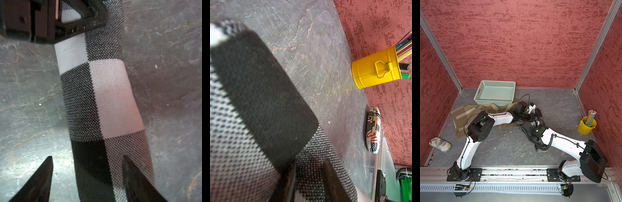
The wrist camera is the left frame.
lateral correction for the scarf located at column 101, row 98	right
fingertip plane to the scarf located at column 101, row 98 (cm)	4
